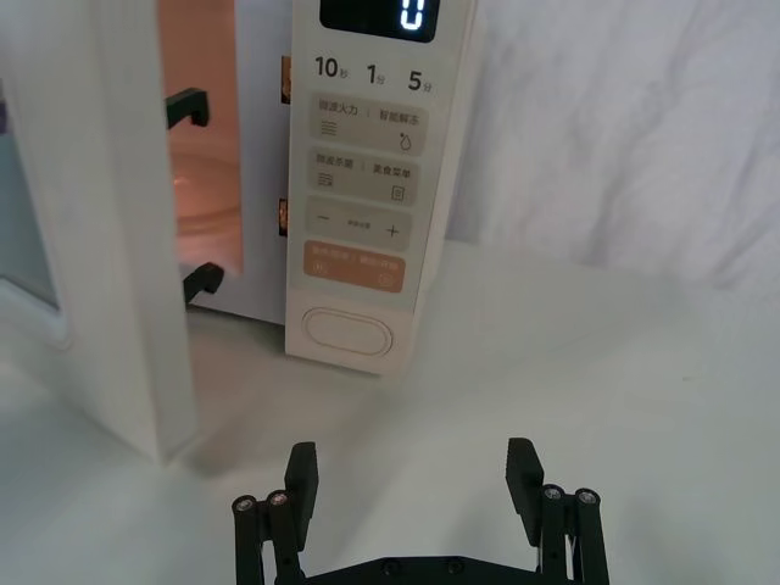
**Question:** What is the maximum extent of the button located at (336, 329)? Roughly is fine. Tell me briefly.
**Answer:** I'd put the button located at (336, 329) at 57 millimeters.

